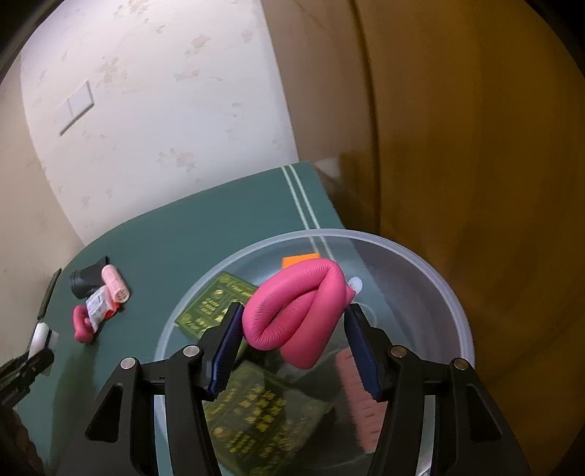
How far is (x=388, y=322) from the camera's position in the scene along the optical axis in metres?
0.16

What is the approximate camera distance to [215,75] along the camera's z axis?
1.301 ft

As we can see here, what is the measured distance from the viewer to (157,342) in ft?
0.64

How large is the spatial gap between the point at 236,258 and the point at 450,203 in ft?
0.58

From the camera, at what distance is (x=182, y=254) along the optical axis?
26.6 centimetres

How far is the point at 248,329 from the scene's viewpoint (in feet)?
0.33

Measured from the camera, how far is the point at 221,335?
8.6 cm

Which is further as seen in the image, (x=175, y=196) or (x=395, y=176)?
(x=175, y=196)

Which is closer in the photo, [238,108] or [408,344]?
[408,344]

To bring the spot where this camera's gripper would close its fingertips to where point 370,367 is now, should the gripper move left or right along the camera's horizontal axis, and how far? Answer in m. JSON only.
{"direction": "right", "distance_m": 0.028}

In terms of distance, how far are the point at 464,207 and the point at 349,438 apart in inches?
6.30

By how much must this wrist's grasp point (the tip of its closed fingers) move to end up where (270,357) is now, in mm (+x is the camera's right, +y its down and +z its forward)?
(-19, 50, 35)

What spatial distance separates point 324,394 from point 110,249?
1.312ft

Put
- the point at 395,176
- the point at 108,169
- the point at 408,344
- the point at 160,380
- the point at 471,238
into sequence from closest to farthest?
the point at 160,380 < the point at 471,238 < the point at 408,344 < the point at 395,176 < the point at 108,169

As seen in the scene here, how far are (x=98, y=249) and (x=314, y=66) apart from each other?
478 mm

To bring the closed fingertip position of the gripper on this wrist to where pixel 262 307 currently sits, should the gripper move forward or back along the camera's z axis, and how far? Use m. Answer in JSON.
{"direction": "back", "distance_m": 0.025}

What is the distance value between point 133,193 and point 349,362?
0.68m

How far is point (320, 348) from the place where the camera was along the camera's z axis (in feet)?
0.34

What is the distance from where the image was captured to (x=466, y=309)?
11.7 centimetres

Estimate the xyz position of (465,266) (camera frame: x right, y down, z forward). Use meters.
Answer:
(0.109, 0.011, 0.112)

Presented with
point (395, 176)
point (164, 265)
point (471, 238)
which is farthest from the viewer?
point (164, 265)

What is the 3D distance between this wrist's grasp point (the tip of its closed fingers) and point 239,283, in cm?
6.1

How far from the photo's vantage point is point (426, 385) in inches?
2.37

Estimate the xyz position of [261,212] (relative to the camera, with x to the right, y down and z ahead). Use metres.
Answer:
(-0.039, -0.045, 0.277)

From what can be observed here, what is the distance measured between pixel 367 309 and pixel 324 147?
25.1 centimetres

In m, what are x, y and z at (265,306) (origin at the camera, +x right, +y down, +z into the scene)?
(-0.013, 0.027, 0.104)

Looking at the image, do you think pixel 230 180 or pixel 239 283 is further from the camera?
pixel 230 180
